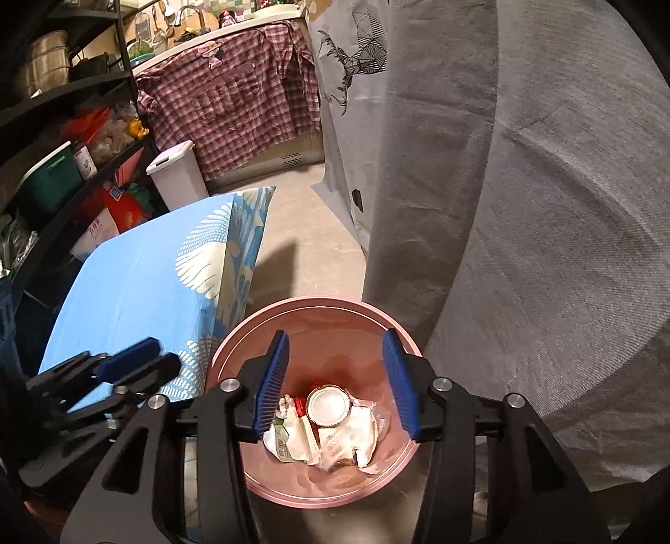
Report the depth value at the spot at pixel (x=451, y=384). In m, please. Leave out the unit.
0.075
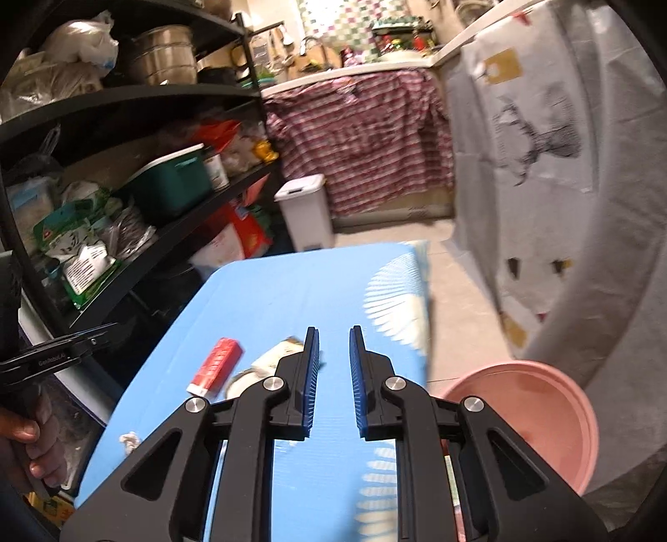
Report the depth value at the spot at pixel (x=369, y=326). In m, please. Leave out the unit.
0.354
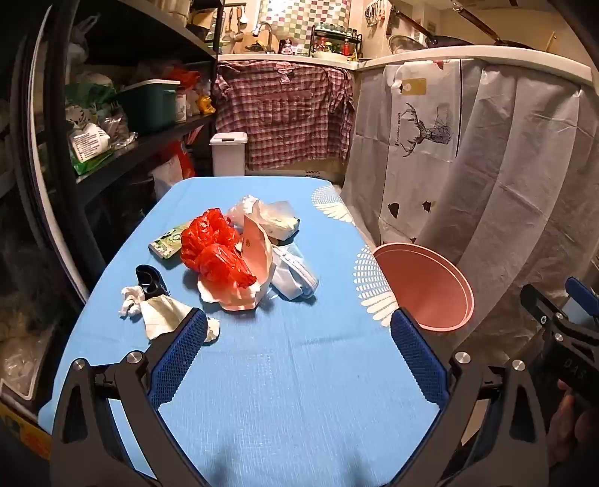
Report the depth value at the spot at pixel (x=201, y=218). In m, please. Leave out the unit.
0.298
